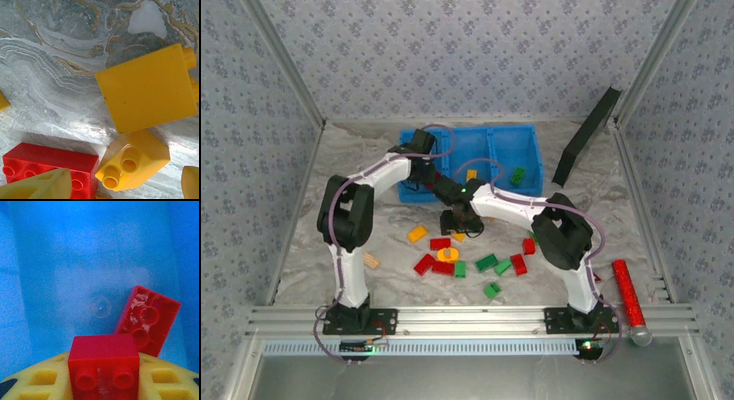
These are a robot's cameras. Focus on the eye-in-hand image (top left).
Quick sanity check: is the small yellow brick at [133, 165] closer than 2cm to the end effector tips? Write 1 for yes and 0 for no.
1
